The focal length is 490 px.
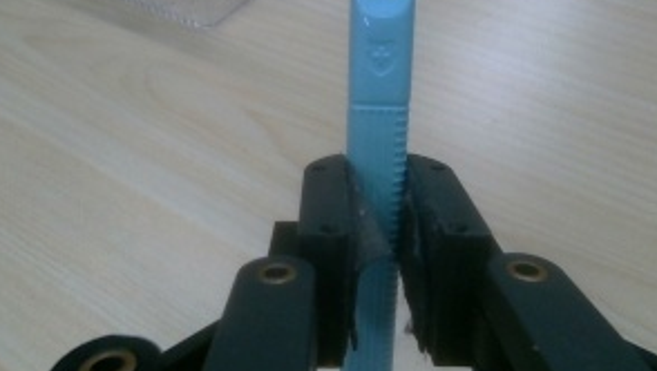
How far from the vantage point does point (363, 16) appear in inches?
2.97

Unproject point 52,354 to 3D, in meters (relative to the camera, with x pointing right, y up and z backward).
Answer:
(-0.098, -0.060, -0.175)

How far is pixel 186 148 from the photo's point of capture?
23.7 centimetres

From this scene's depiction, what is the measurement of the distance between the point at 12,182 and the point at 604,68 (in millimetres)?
320

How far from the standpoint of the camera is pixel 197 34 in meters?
0.30

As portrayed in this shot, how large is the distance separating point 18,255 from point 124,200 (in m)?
0.04

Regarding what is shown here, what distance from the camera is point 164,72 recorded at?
0.27 m

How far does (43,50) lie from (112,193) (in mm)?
129

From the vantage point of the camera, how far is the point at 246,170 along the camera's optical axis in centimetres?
22.9

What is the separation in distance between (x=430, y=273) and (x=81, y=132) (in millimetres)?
221

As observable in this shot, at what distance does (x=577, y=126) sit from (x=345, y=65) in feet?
0.42

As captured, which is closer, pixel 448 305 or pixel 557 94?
pixel 448 305

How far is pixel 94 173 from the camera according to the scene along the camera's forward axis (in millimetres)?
226

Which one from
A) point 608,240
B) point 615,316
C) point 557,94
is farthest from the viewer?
point 557,94

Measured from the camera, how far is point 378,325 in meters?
0.10

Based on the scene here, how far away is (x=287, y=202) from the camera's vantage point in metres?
0.22

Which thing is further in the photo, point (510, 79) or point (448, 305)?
point (510, 79)

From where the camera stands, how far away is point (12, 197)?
0.22m

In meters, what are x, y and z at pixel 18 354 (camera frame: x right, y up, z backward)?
(-0.110, -0.060, -0.175)

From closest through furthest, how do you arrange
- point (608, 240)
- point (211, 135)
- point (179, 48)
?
point (608, 240)
point (211, 135)
point (179, 48)

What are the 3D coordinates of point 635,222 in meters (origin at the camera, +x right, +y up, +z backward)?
(0.135, -0.016, -0.213)

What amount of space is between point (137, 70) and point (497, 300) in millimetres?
259

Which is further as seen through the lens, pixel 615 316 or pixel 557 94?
pixel 557 94
